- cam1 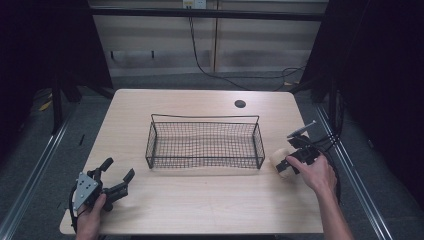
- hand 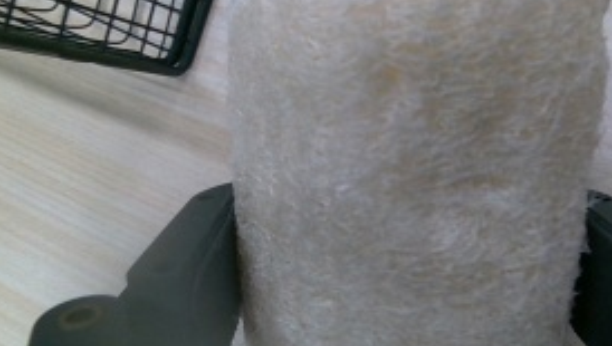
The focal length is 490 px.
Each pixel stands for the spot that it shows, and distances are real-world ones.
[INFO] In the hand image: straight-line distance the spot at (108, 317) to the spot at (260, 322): 2.4 centimeters
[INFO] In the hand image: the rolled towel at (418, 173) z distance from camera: 6.2 centimeters
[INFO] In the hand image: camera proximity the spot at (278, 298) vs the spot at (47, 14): the spot at (278, 298)
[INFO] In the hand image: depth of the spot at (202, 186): 15.0 centimeters
